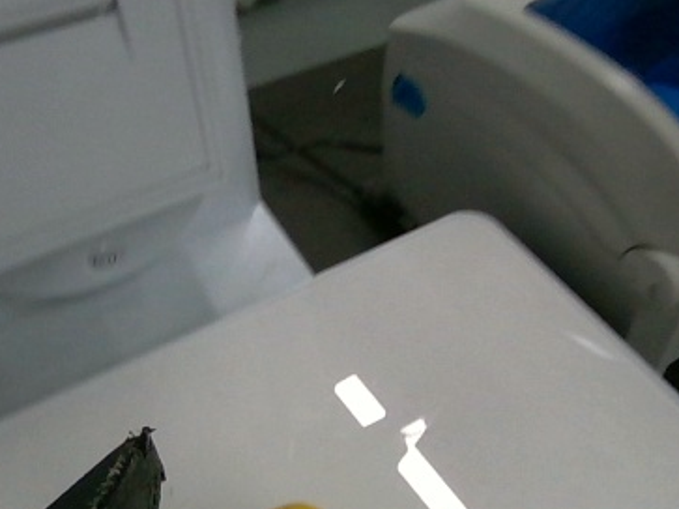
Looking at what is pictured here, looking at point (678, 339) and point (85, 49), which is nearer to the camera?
point (85, 49)

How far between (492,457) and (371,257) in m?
0.11

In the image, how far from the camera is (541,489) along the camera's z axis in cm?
29.4

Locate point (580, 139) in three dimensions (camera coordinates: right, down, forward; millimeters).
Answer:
(112, -54, 345)

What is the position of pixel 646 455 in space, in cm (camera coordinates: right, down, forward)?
(12.6, 8.3, 29.9)

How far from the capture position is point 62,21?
282 mm

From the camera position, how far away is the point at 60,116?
0.984 ft

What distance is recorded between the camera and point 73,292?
0.37 metres

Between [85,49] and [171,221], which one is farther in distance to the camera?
[171,221]

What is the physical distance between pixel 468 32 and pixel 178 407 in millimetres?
233

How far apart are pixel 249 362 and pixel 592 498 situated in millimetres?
154

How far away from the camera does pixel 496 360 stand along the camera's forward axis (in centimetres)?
32.9

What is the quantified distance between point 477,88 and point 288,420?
0.645ft

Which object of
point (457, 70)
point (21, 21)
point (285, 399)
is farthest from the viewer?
point (457, 70)

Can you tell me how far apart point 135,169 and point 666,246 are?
23.8 cm

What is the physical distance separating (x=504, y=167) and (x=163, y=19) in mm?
187

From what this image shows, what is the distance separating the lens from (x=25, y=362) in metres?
0.37

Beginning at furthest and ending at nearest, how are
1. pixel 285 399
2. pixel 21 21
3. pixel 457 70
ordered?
pixel 457 70
pixel 285 399
pixel 21 21

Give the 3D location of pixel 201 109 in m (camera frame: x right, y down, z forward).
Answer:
(-0.061, -0.065, 0.344)

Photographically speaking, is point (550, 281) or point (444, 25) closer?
point (550, 281)

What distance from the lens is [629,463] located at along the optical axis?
298 millimetres

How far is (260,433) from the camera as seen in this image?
0.31 m

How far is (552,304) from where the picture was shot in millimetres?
332
